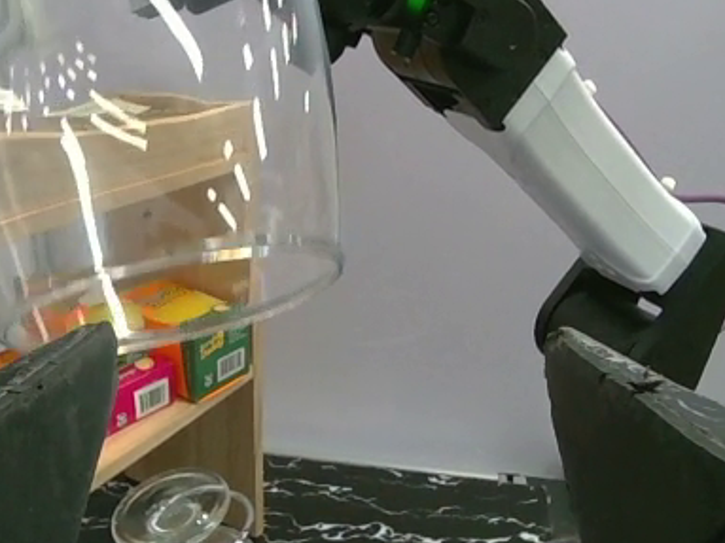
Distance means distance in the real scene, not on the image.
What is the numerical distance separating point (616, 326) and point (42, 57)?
42.3 centimetres

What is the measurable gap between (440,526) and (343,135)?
0.458m

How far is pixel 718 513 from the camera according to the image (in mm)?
84

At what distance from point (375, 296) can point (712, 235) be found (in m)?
0.496

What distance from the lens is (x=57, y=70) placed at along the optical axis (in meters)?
0.111

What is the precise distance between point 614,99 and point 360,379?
452mm

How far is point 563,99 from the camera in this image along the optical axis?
1.258 ft

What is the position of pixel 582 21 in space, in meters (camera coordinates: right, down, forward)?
(0.229, -0.261, 0.769)

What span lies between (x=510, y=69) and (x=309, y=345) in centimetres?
63.5

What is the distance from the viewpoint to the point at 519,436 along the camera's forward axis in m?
0.970

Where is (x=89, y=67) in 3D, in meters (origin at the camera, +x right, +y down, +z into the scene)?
(-0.042, -0.032, 0.112)

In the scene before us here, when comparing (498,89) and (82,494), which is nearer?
(82,494)

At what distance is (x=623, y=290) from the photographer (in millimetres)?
482

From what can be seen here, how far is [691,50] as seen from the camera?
0.768 m

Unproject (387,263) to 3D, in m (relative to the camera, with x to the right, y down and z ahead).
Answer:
(0.029, -0.010, 0.896)

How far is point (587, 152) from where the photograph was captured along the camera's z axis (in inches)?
15.92

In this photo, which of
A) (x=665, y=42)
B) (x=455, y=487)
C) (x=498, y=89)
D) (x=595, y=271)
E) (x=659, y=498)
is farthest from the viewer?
(x=455, y=487)

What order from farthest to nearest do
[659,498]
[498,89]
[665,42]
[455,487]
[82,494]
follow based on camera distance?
1. [455,487]
2. [665,42]
3. [498,89]
4. [82,494]
5. [659,498]

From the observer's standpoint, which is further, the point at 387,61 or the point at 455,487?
the point at 455,487

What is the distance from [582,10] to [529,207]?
221mm

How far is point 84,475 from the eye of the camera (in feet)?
0.427

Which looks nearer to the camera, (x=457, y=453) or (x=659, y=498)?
(x=659, y=498)

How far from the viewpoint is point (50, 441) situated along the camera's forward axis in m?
0.114
